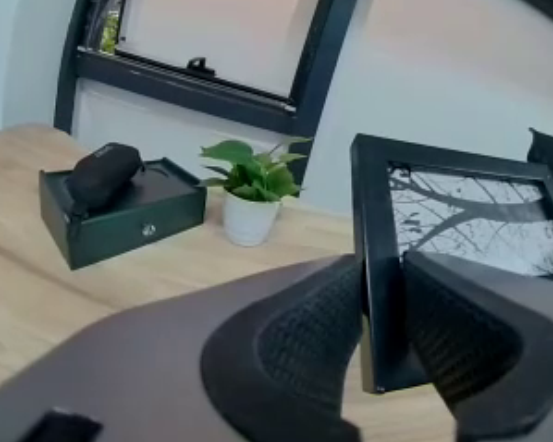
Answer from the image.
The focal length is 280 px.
Nearer to camera: the point at 381,110, or the point at 159,148? The point at 381,110.
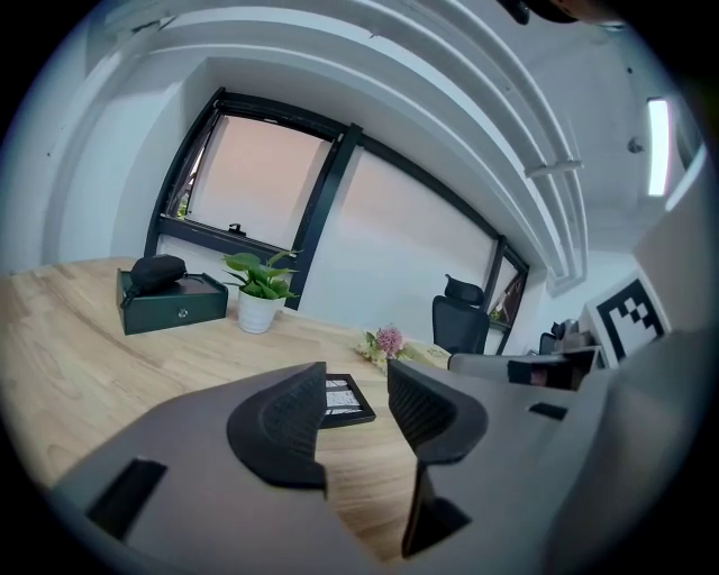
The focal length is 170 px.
Nearer to camera: the point at 264,282, or the point at 488,182? The point at 264,282.
